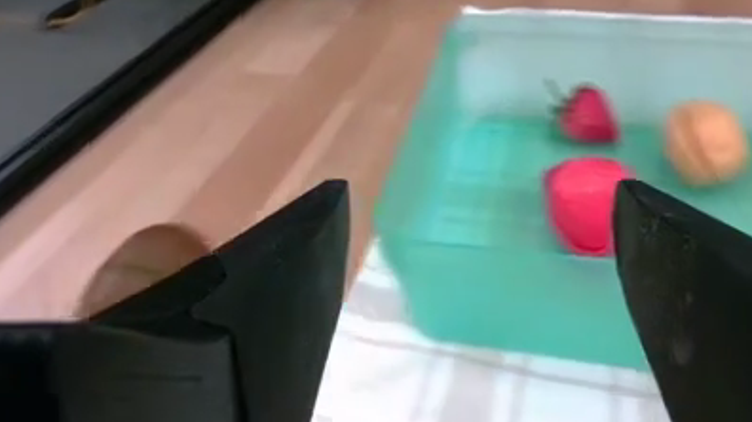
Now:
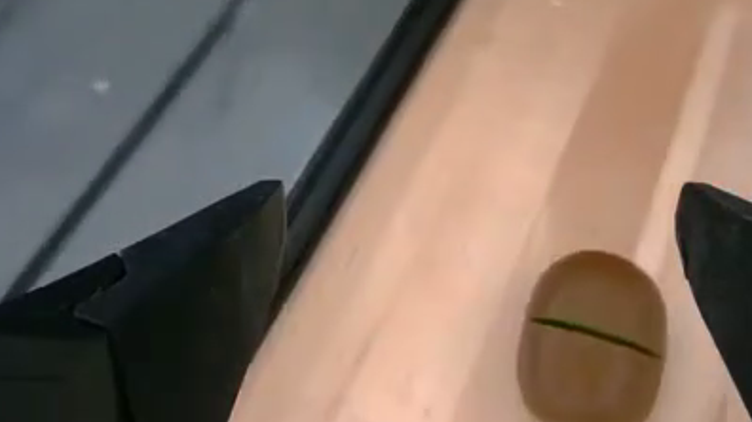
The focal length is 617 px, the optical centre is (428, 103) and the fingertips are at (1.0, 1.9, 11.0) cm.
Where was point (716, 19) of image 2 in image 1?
[340, 105]
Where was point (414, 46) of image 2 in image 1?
[87, 119]
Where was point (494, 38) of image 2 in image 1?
[166, 117]
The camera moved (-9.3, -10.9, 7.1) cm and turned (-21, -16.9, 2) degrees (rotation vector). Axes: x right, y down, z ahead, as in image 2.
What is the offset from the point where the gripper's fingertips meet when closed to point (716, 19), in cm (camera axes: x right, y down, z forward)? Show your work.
Match in image 1: (340, 105)
Lens distortion: small
Corrected for the turn = (340, 105) rotated by (21, 16.9, -2) degrees = (522, -133)
Parallax in x = 522 − 716 = -194 px
Pixels from centre = 522 − 428 = 94 px
Depth = (focal length × move right − pixels from centre × move ahead) / parallax = (617 × (-9.3) − 94 × 7.1) / (-194) = (-5738.1 − 667.4) / (-194) = -6405.5 / (-194) = 33.0 cm
Right of the camera = (x − centre x) × depth / focal length = (716 − 428) × 33.0 / 617 = 15.4 cm
Down from the camera = (y − centre y) × depth / focal length = (19 − 103) × 33.0 / 617 = -4.5 cm
Offset = (right, down, depth) − fingertips = (15.4, -4.5, 33.0) − (1.0, 1.9, 11.0) = (14.4, -6.4, 22.0) cm
Between the fingers? no
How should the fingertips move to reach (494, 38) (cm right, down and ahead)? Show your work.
Match in image 1: (166, 117)
Lens distortion: small
Corrected for the turn = (166, 117) rotated by (21, 16.9, -2) degrees = (352, -105)
Parallax in y = -105 − 38 = -143 px
Pixels from centre = -105 − 103 = -208 px
Depth = (focal length × move down − pixels from centre × move ahead) / parallax = (617 × (-10.9) − (-208) × 7.1) / (-143) = (-6725.3 − (-1476.8)) / (-143) = -5248.5 / (-143) = 36.7 cm
Right of the camera = (x − centre x) × depth / focal length = (494 − 428) × 36.7 / 617 = 3.9 cm
Down from the camera = (y − centre y) × depth / focal length = (38 − 103) × 36.7 / 617 = -3.9 cm
Offset = (right, down, depth) − fingertips = (3.9, -3.9, 36.7) − (1.0, 1.9, 11.0) = (2.9, -5.8, 25.7) cm
Between the fingers? no
